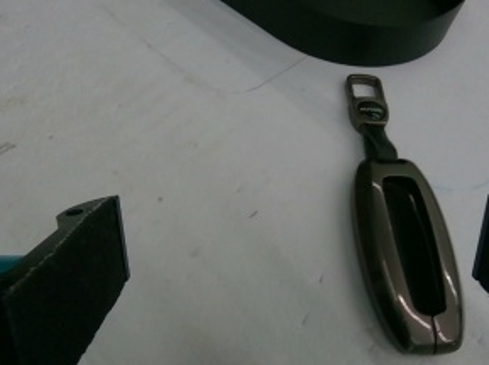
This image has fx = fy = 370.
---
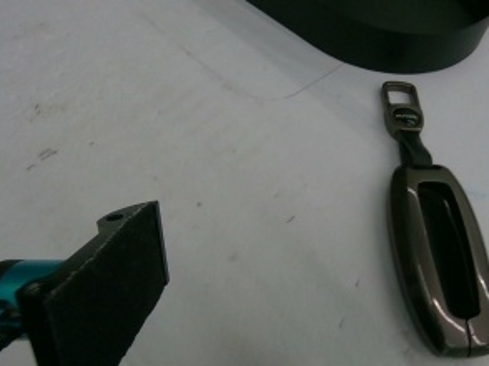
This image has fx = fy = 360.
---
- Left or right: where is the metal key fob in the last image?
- right
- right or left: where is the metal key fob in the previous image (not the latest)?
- right
